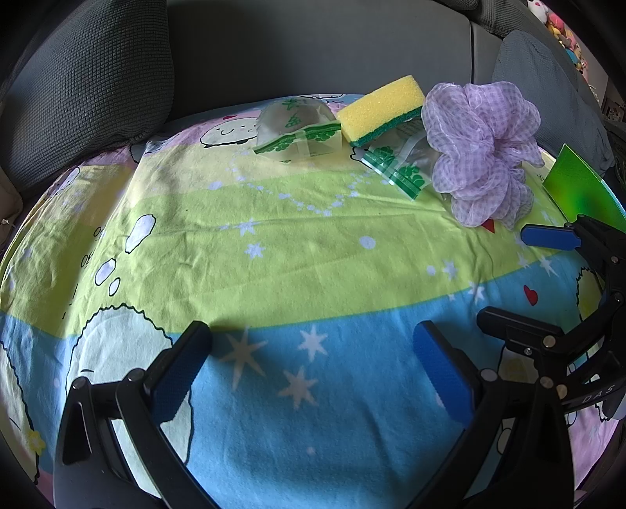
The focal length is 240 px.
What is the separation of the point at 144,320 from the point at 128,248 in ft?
0.215

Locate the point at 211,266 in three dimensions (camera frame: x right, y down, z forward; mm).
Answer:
(-59, 6, 128)

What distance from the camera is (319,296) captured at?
12.0 centimetres

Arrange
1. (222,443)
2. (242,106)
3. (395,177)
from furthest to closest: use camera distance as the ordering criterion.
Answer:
(242,106) > (395,177) > (222,443)

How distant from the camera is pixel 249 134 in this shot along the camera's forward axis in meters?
0.258

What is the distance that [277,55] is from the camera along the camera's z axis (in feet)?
1.149

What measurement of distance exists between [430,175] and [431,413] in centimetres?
14.8

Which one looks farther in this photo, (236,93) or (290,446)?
(236,93)

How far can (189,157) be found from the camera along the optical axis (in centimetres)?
22.5

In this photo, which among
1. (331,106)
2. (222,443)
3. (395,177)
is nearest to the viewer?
(222,443)

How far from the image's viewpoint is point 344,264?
0.427ft

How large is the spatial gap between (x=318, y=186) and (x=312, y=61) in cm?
39.4

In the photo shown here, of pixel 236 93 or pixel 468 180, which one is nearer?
pixel 468 180

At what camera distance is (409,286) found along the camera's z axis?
0.123 metres

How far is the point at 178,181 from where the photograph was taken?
193mm

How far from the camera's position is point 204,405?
0.278ft

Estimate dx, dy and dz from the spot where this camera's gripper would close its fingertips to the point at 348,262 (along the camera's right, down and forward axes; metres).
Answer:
(0.019, -0.031, 0.000)

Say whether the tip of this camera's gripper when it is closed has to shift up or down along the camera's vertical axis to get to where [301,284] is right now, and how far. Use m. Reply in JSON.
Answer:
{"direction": "up", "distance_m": 0.020}

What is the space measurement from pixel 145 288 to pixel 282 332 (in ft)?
0.287

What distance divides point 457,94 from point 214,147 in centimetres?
24.3

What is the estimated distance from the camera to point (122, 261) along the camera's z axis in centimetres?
13.0

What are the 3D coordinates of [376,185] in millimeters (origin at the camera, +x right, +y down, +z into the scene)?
(49, -55, 179)

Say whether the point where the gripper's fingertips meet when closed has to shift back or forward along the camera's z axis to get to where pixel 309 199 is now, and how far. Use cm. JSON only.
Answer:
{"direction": "forward", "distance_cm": 3.7}

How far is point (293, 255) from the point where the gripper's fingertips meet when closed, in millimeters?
37

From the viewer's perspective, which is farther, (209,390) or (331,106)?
(331,106)

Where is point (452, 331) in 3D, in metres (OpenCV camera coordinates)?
(0.073, 0.040, 0.108)

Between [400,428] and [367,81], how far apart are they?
56.7 cm
